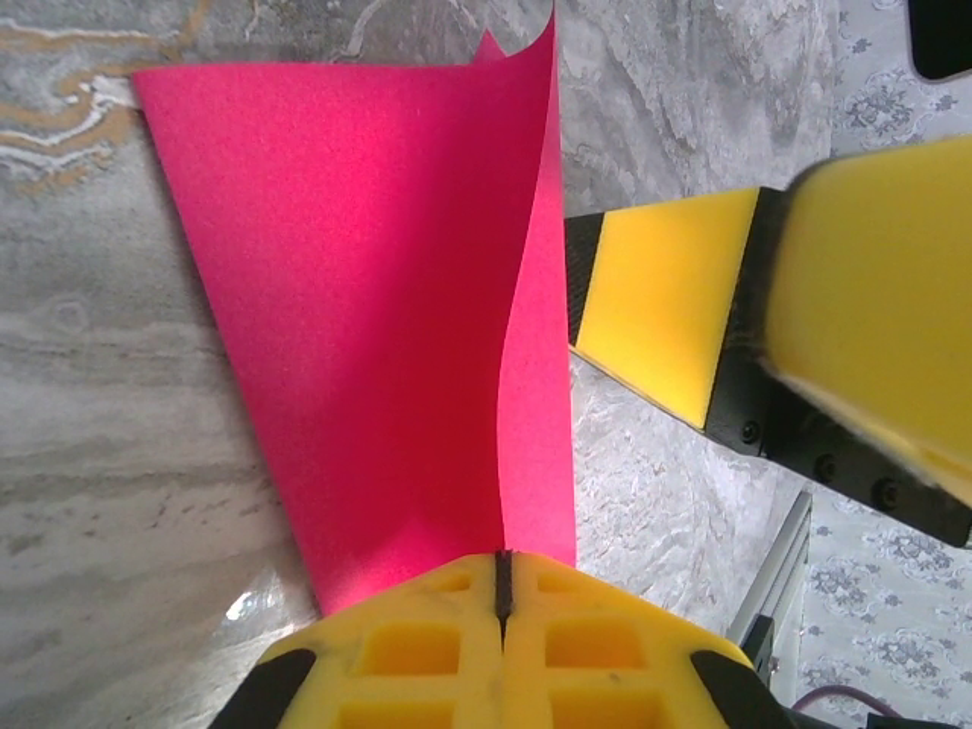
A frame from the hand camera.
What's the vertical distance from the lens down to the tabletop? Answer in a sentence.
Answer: It's 8.0 centimeters up.
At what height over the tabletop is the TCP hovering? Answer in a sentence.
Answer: The tips are 2.9 centimeters up.
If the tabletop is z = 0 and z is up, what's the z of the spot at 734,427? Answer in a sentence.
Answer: Its height is 4.4 centimeters.
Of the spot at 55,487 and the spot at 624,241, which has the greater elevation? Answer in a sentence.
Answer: The spot at 624,241 is higher.
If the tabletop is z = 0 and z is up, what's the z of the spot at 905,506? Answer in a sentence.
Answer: Its height is 8.0 centimeters.
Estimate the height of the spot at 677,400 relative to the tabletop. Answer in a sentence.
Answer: Its height is 3.4 centimeters.
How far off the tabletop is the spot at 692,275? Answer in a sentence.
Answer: It's 3.6 centimeters up.
